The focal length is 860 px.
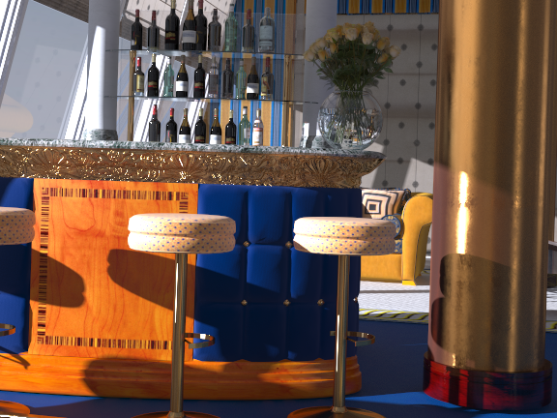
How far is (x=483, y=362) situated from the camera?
355cm

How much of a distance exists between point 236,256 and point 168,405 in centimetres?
66

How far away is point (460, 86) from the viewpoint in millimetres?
3579

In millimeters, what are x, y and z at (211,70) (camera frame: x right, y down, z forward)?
(-374, -773, 4751)

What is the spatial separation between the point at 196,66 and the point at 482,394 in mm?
2470

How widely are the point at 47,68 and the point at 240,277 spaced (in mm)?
26811

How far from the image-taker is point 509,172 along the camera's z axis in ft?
11.5

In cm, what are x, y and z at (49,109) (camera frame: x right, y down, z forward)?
(-777, -337, 2907)

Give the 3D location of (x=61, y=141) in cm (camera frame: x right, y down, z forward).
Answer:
(-90, -28, 354)

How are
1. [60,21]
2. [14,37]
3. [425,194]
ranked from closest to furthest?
[14,37] → [425,194] → [60,21]

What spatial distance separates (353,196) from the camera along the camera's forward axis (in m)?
3.76

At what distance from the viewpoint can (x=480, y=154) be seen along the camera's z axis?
3535 millimetres

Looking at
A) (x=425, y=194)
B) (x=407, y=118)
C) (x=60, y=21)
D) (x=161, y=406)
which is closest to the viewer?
(x=161, y=406)

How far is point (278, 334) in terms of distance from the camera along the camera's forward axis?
3.64 meters

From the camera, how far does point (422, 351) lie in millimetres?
4796

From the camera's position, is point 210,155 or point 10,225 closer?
point 10,225

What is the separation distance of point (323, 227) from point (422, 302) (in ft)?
12.2

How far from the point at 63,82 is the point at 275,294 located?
89.1 ft

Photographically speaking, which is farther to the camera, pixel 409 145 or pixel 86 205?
pixel 409 145

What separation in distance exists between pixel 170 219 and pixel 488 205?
135 centimetres

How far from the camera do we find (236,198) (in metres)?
3.59

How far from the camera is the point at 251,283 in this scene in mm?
3610

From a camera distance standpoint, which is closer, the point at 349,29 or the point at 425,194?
the point at 349,29
